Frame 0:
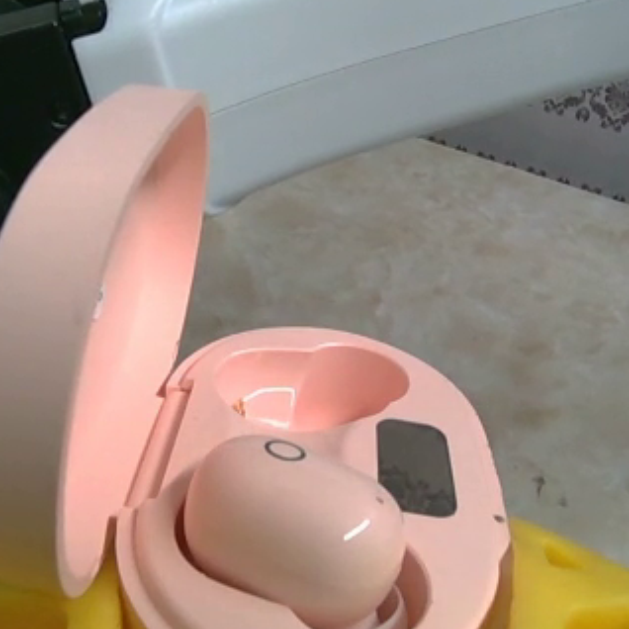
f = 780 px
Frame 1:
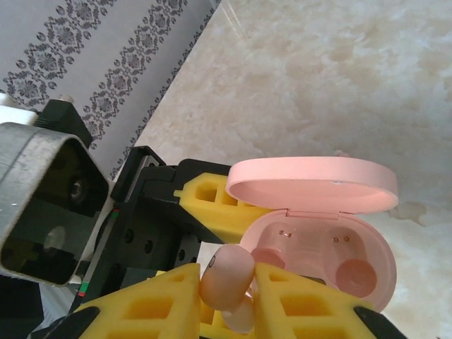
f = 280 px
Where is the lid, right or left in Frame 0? left
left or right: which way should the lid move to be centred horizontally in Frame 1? left
